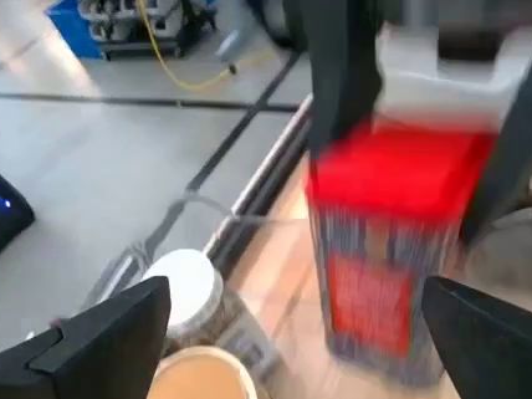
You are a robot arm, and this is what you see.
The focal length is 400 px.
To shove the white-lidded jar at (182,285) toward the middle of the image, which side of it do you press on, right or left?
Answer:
left
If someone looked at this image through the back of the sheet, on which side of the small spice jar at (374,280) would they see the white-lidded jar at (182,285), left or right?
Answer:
right
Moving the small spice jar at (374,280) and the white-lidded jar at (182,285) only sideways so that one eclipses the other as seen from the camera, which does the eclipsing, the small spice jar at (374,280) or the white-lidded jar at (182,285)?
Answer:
the small spice jar
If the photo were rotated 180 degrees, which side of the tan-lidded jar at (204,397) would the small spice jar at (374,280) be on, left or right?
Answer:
left
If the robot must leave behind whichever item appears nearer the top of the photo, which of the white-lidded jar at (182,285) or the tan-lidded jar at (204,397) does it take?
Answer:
the tan-lidded jar
